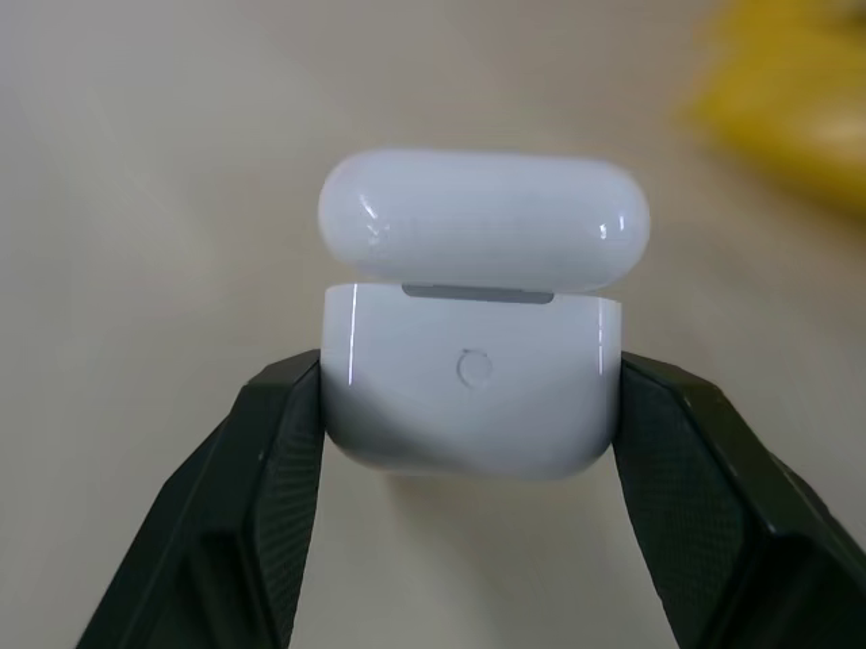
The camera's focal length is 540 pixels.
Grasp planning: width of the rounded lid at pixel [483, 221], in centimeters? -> 2 centimeters
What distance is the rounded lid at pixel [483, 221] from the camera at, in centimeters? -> 8 centimeters
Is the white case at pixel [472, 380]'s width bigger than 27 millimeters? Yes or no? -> yes
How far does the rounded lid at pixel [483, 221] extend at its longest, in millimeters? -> 51 millimeters
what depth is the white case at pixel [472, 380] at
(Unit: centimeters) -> 9 centimeters
